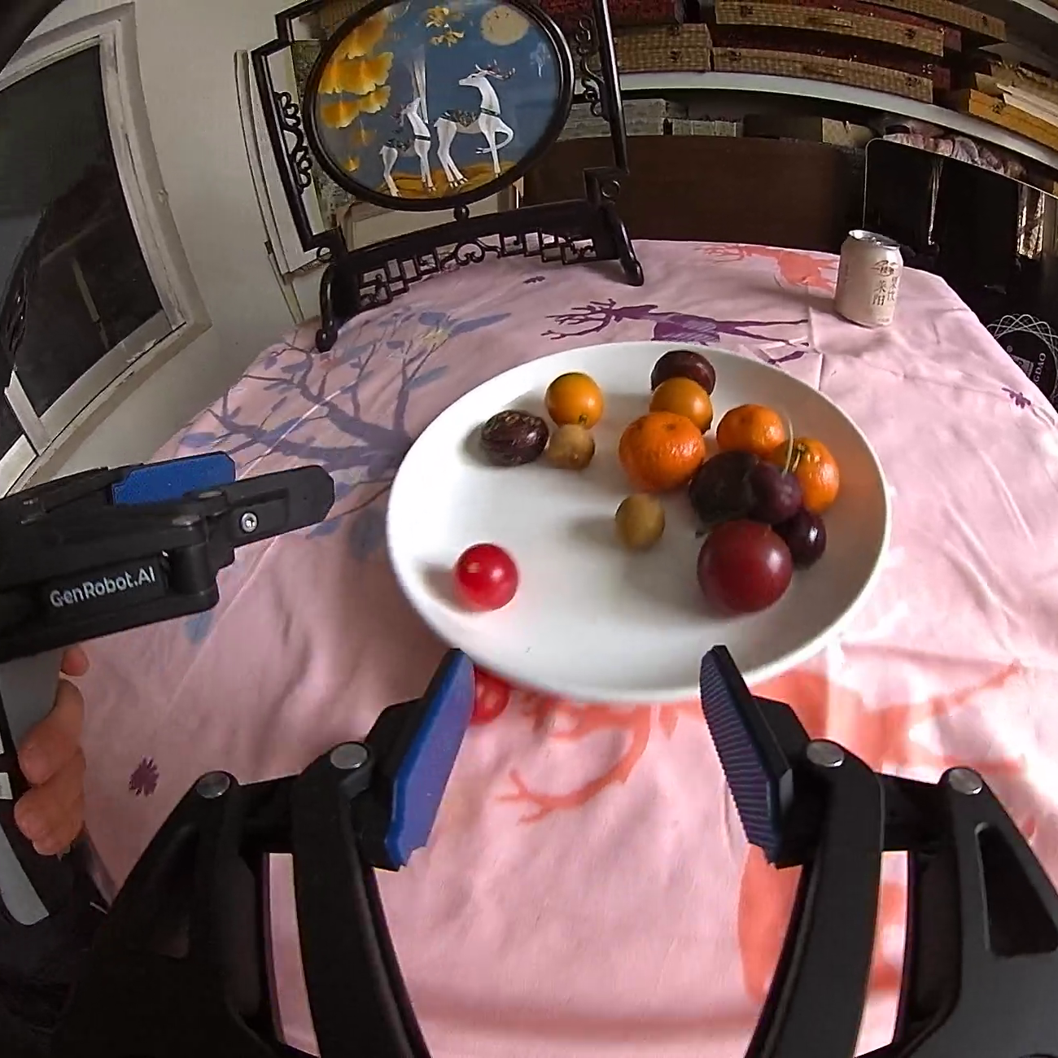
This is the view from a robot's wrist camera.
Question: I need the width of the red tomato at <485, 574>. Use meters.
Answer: 0.03

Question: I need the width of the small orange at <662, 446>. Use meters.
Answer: 0.04

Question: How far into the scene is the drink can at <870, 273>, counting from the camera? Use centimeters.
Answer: 37

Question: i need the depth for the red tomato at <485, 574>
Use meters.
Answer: 0.21

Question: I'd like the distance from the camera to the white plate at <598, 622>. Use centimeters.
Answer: 22

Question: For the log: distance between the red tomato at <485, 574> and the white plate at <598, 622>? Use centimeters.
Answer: 5

